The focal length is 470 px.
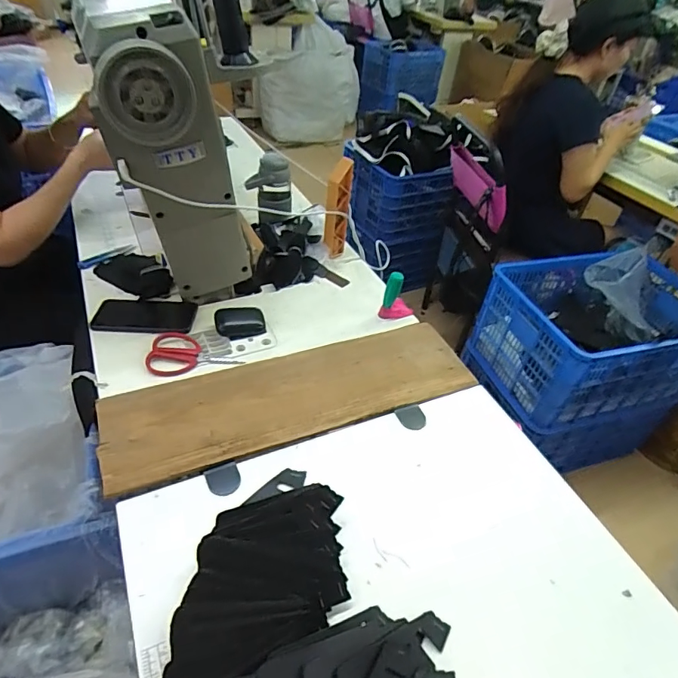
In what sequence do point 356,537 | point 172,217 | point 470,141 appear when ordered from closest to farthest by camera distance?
point 356,537, point 172,217, point 470,141

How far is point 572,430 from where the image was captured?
5.058 ft

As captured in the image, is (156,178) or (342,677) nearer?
(342,677)

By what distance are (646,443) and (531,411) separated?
721 mm

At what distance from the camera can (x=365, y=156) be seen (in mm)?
2314

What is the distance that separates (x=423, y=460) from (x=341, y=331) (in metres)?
0.293

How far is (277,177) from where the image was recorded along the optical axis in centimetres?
105.1

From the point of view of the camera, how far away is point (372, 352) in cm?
82.0

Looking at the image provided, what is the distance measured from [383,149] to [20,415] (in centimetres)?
192.0

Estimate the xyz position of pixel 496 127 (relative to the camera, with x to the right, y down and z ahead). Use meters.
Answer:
(0.579, -0.779, 1.729)

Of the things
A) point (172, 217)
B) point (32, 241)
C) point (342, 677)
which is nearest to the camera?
point (342, 677)

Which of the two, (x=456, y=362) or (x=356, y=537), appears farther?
(x=456, y=362)

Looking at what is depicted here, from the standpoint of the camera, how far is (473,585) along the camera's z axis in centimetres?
53.3

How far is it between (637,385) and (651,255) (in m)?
0.530

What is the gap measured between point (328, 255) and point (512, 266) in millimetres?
796

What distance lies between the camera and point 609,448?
1.780m

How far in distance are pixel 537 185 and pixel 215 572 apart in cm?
181.5

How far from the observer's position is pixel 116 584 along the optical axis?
86.0 cm

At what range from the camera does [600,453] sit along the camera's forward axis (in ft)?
5.833

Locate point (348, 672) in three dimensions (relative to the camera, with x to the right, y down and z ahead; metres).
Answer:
(0.009, 0.305, 0.431)

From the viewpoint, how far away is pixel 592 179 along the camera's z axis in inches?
60.94

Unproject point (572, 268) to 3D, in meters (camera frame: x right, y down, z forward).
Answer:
(0.844, -0.255, 1.697)
